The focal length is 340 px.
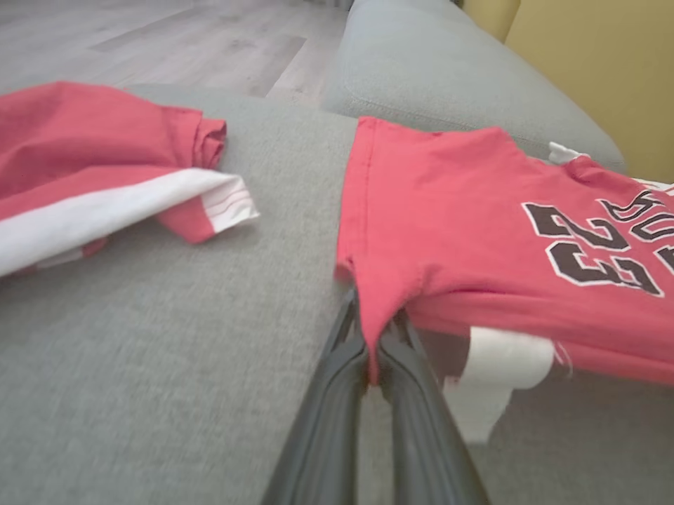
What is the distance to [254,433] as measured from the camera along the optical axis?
0.422ft

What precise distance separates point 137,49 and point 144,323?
175.5 centimetres

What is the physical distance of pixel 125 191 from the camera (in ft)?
0.566

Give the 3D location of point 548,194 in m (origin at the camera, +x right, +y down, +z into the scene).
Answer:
(0.180, -0.050, 0.278)

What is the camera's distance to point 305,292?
17.5 centimetres

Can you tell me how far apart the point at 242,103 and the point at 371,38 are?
543 millimetres

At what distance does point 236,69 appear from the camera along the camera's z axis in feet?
4.944

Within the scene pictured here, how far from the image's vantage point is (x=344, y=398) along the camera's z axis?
0.213 feet

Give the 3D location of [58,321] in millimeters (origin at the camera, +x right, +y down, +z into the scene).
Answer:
(-117, 29, 152)

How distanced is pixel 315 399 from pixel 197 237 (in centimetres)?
14.3

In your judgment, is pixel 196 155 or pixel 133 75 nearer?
pixel 196 155

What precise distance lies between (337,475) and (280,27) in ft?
8.580

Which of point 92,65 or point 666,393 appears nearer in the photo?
point 666,393

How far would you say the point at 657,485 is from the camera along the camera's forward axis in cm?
12.5

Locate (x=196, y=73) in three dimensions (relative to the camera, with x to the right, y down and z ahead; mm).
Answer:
(-541, -692, 1397)

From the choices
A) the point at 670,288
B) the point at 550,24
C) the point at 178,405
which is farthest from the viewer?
the point at 550,24

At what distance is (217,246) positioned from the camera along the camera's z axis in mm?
191

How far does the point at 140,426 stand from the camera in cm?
12.7

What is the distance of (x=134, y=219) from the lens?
0.551ft

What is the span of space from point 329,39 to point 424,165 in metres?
2.310

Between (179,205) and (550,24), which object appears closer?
(179,205)

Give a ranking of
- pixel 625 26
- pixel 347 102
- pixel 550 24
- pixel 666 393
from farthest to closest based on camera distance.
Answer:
pixel 550 24, pixel 625 26, pixel 347 102, pixel 666 393

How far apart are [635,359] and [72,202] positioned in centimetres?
24.1
